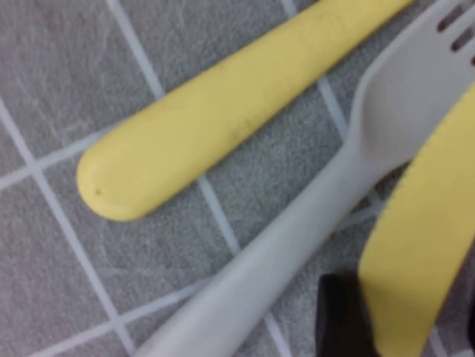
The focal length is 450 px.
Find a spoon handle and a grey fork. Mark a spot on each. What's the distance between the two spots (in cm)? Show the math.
Spoon handle: at (223, 126), depth ≈ 10.9 cm
Grey fork: at (297, 246), depth ≈ 11.4 cm
Offset in the image plane ≈ 3.5 cm
Depth offset = 11.4 - 10.9 = 0.5 cm
Distance = √(offset in the image plane² + depth offset²) = √(3.5² + 0.5²) = 3.5 cm
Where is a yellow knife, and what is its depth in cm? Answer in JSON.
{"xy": [415, 246], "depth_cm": 8.9}
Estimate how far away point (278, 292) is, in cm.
11.7
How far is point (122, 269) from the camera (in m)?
0.121
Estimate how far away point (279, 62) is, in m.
0.109
